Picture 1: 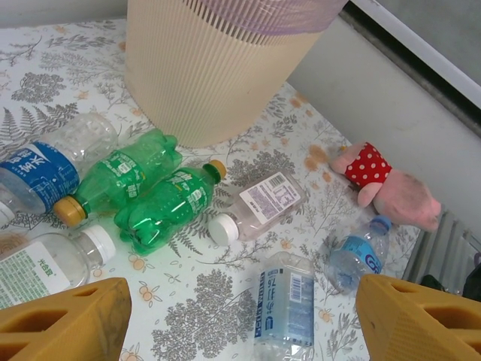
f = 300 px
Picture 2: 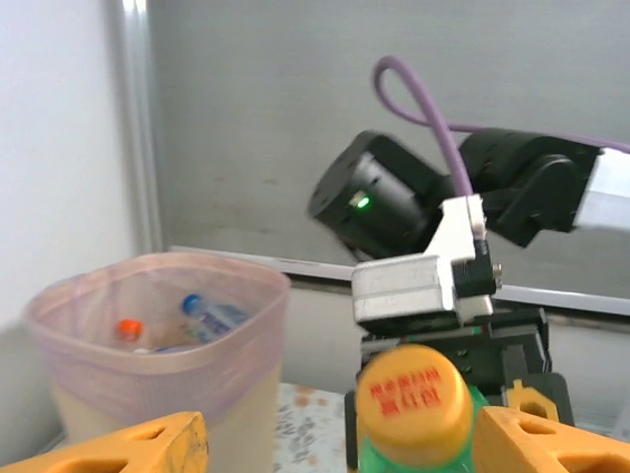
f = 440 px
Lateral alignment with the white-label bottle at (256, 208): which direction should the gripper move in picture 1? Right.
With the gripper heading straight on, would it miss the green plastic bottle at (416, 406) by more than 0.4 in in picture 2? Yes.
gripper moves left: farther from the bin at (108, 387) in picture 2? No.
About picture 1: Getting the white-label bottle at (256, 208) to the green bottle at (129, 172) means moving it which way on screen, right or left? Left.
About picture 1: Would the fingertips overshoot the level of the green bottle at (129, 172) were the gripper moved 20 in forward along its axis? Yes.
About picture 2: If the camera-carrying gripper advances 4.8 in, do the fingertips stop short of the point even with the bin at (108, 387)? Yes.
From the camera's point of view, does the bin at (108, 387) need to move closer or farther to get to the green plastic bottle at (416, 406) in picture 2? Closer.
